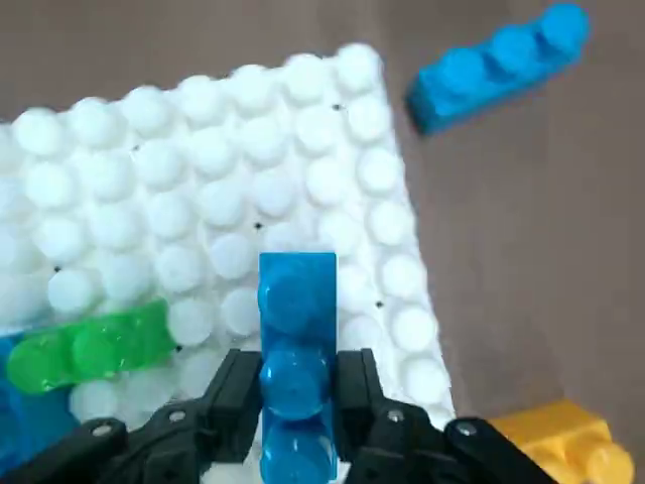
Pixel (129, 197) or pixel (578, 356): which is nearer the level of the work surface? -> pixel (578, 356)
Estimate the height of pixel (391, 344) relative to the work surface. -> 2.9 cm
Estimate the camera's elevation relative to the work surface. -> 26.1 cm
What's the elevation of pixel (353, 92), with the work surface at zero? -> 3.3 cm
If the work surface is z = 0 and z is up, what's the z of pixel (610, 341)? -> 0.0 cm
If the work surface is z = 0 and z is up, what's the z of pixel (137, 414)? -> 3.0 cm
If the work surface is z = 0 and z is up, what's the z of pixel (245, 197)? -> 2.9 cm
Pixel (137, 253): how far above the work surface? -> 2.7 cm
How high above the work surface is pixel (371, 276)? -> 2.9 cm
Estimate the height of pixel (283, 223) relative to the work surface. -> 3.5 cm
